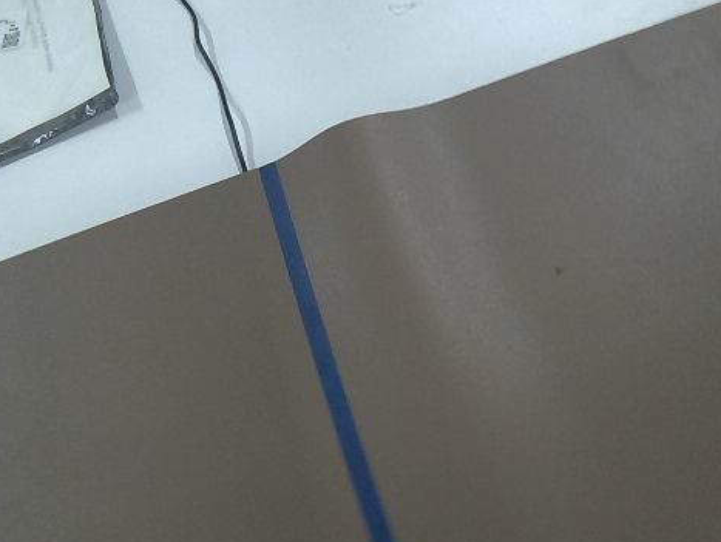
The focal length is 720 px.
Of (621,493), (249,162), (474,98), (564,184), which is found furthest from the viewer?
(249,162)

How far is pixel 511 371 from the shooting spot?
32.5 cm

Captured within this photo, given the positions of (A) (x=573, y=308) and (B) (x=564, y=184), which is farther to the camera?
(B) (x=564, y=184)

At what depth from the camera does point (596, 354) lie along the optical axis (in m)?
0.321

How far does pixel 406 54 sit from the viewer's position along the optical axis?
544 millimetres

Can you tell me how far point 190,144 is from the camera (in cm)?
55.1

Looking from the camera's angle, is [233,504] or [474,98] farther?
[474,98]

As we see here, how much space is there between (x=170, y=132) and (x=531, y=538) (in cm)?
40.6

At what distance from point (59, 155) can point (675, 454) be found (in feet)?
1.609

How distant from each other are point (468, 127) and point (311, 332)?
13.7 cm

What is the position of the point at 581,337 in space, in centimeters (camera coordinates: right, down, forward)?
(10.1, 3.0, 32.5)

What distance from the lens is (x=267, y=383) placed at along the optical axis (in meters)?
0.347

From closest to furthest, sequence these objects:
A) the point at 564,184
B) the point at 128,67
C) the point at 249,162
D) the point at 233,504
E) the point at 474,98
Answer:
the point at 233,504 < the point at 564,184 < the point at 474,98 < the point at 249,162 < the point at 128,67

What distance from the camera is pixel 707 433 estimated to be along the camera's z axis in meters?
0.297

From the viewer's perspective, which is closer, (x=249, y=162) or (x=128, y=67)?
(x=249, y=162)

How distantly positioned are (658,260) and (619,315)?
1.32 inches

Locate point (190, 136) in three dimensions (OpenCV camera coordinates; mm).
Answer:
(-129, -102, 554)

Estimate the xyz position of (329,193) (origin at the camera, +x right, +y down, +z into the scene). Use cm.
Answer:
(-1.6, -4.1, 38.0)

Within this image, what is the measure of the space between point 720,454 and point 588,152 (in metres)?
0.157

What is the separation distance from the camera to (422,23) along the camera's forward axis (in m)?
0.553

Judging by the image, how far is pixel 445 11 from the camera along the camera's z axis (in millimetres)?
553

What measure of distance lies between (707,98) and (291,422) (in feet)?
0.861

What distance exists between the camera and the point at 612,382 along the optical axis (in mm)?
314
